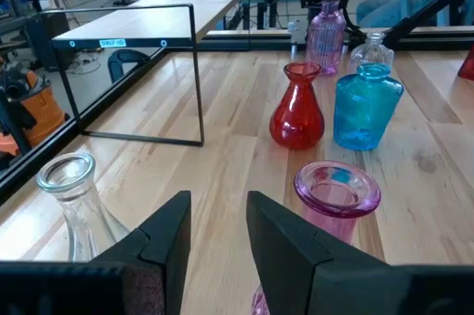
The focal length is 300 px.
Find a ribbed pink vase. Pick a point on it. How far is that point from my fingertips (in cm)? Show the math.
Where the fingertips would meet: at (223, 204), depth ≈ 11.0 cm
Ribbed pink vase: at (327, 26), depth ≈ 52.3 cm
Ahead = object depth − fingertip depth = 52.3 − 11.0 = 41.3 cm
Right of the fingertips ≈ 22.3 cm
Down from the fingertips ≈ -24.6 cm
Distance = √(ahead² + right² + down²) = √(41.3² + 22.3² + (-24.6)²) = 53.0 cm
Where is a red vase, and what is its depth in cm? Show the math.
Position in the image: (296, 123)
Opposite edges: (296, 63), (296, 149)
Apparent size = 149 − 63 = 86 px
Real size ≈ 10.5 cm
Distance from the camera = focal length × real size ÷ apparent size = 300 × 10.5 ÷ 86 = 36.6 cm
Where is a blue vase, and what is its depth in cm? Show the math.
Position in the image: (370, 91)
Opposite edges: (342, 146), (381, 64)
Apparent size = √((381 − 342)² + (146 − 64)²) = 91 px
Real size ≈ 10.5 cm
Distance from the camera = focal length × real size ÷ apparent size = 300 × 10.5 ÷ 91 = 34.6 cm
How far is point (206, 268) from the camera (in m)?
0.261
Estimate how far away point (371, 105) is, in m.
0.334
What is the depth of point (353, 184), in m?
0.129
